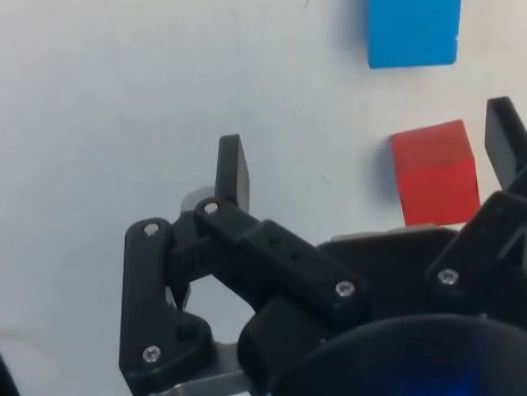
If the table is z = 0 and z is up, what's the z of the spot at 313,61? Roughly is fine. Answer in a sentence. Its height is 0 inches.
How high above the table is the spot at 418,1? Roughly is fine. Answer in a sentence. It's 2 inches up.
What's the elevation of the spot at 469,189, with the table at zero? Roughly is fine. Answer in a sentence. It's 2 inches up.
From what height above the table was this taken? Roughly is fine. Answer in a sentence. It's 17 inches up.
